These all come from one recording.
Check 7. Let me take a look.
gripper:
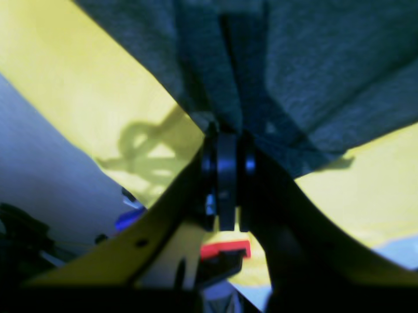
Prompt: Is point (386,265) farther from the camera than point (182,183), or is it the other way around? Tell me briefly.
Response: The more distant is point (182,183).

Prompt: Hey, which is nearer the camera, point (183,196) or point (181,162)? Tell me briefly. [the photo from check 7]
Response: The nearer one is point (183,196).

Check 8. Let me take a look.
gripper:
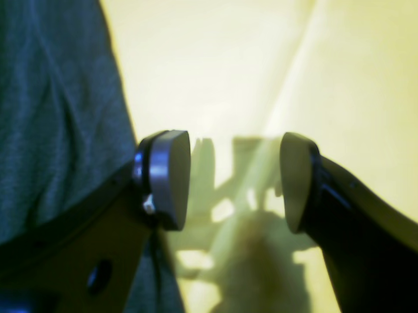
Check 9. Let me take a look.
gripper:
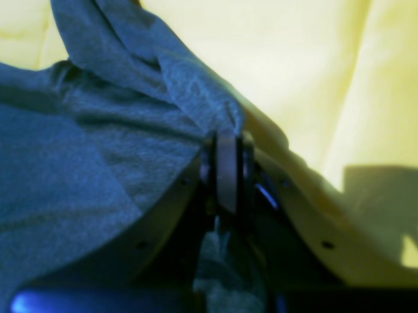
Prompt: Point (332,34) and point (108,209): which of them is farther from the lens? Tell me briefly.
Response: The more distant is point (108,209).

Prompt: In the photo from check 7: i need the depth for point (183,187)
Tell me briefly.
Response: It's 8.4cm away.

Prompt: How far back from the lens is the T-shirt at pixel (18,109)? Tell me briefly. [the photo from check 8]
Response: Close to 16.5cm.

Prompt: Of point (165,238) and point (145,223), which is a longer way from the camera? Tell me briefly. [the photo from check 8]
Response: My answer is point (165,238).

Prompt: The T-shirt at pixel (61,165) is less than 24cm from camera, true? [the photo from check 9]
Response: yes

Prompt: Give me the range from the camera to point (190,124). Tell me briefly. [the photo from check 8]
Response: Point (190,124) sits about 16.8cm away.

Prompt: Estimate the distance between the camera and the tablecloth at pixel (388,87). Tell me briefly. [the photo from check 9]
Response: About 12.6cm.

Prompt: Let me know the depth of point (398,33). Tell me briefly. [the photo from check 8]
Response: 17.1cm, roughly.

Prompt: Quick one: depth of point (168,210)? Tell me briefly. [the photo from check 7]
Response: About 7.3cm from the camera.

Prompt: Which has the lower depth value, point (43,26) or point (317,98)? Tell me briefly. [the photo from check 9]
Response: That would be point (317,98).

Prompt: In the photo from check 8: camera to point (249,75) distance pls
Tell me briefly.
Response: The depth is 16.8cm.

